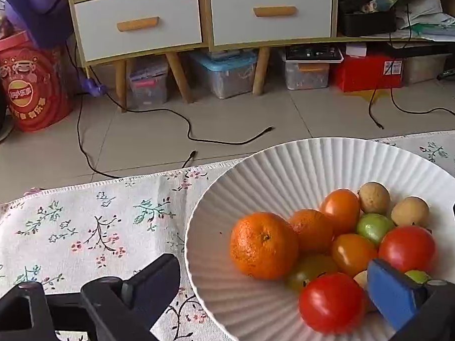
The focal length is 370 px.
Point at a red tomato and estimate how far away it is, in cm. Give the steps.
Location: (333, 300)
Edges: (298, 303), (365, 303)
Apparent span = 365 - 298 = 67 px
Real span ≈ 3.5 cm
Distance = focal length · real span / apparent span = 370 · 3.5 / 67 = 19.3 cm
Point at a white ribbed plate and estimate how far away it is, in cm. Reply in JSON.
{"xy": [285, 178], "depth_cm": 29.6}
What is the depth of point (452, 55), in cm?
119.8
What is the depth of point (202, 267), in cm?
21.7
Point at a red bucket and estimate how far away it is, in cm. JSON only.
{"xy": [28, 70], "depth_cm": 94.5}
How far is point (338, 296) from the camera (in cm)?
18.3
